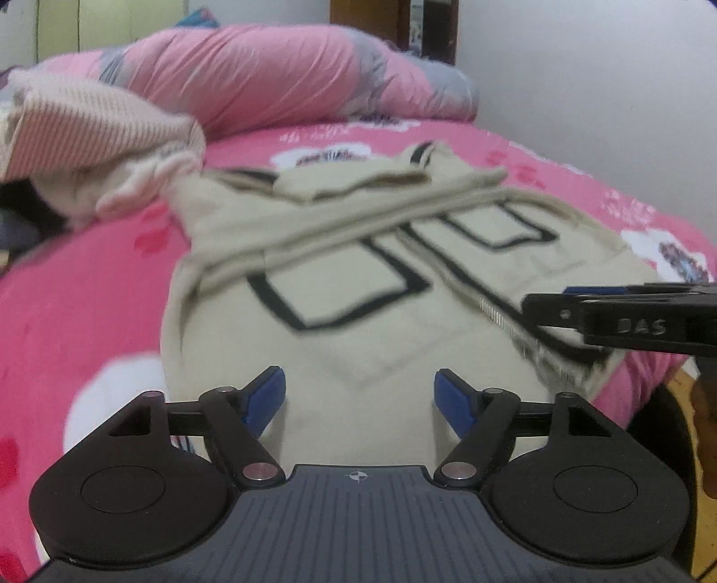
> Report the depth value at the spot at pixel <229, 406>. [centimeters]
about 9.1 centimeters
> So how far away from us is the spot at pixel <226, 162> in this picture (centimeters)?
about 56.4 centimeters
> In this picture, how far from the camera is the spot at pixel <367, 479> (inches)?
about 2.4 inches
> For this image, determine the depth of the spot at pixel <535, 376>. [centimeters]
about 18.6 centimeters
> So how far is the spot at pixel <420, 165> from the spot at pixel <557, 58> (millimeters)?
about 1405 millimeters
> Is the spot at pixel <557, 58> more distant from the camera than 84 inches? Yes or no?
no
